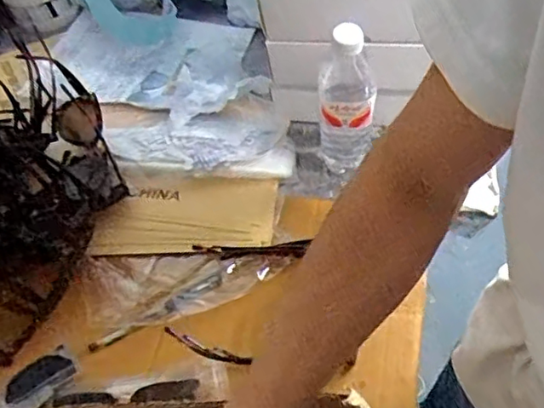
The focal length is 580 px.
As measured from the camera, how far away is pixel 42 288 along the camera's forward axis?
0.67 metres

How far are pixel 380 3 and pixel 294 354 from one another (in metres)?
0.39

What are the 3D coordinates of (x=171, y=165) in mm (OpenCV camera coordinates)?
(-119, -49, 739)

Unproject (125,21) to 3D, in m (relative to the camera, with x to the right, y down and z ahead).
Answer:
(-0.220, -0.281, 0.914)

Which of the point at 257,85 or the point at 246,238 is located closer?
the point at 246,238

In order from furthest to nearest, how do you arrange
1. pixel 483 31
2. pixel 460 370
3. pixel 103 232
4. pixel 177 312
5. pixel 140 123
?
pixel 140 123
pixel 103 232
pixel 177 312
pixel 460 370
pixel 483 31

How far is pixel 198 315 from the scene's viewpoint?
0.64 metres

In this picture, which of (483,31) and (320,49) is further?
(320,49)

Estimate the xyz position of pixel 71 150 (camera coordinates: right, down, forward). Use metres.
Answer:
(-0.236, -0.067, 0.741)

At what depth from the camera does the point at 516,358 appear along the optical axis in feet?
1.38

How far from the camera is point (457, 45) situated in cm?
29.4

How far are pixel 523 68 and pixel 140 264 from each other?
52.4 centimetres

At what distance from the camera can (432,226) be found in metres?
0.38

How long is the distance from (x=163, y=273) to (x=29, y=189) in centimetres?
18.4

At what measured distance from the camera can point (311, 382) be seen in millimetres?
425

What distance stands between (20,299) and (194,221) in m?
0.19

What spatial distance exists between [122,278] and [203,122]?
219 millimetres

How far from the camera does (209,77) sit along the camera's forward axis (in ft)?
2.67

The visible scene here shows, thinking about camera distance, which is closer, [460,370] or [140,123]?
[460,370]

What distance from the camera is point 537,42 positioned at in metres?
0.25

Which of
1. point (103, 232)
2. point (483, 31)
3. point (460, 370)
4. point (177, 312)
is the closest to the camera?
point (483, 31)

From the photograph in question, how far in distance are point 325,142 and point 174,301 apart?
0.832 ft

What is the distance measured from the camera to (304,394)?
427 millimetres
